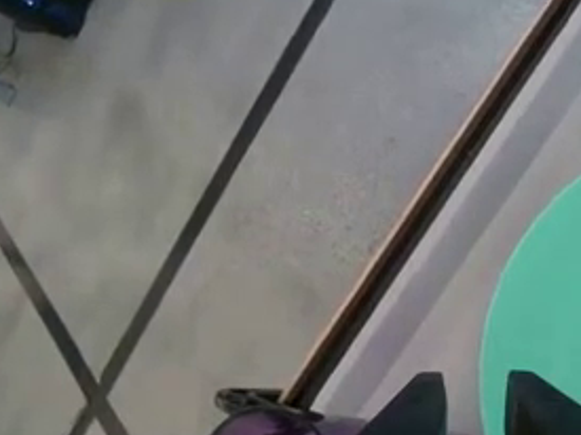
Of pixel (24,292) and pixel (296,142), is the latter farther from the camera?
No
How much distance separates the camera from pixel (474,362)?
About 0.39 m
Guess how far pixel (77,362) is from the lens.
About 2.39 m
